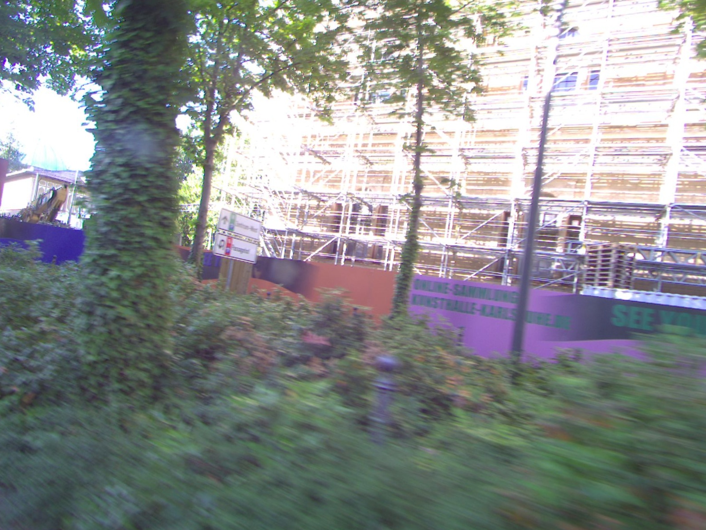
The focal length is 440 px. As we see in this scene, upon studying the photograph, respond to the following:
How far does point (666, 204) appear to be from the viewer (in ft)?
51.6

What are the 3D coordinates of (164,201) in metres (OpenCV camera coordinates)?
(-1.51, -0.49, 3.48)

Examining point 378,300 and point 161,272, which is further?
point 378,300

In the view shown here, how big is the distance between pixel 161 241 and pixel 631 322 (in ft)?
25.1

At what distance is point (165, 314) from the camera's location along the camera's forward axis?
134 inches

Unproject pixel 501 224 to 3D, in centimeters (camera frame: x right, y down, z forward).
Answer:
(672, -175, 2042)

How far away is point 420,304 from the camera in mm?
9498

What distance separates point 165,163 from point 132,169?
0.84ft

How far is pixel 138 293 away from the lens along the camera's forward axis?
128 inches

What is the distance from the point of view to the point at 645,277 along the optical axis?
1788 centimetres

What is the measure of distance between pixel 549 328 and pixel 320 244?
673 inches

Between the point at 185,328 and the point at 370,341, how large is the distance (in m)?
2.22

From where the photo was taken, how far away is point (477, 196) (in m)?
21.1

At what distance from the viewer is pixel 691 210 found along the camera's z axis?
16.0 m

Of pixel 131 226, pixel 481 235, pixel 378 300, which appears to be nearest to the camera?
pixel 131 226

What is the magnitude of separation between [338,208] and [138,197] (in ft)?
70.8

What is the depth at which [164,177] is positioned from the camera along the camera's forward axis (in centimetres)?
353

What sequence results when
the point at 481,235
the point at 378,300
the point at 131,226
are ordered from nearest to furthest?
1. the point at 131,226
2. the point at 378,300
3. the point at 481,235

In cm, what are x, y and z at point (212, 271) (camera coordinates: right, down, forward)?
(-412, 18, 1277)

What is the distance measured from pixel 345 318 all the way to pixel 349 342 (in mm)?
384

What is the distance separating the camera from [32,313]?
3.94 metres

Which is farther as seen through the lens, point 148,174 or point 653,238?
point 653,238
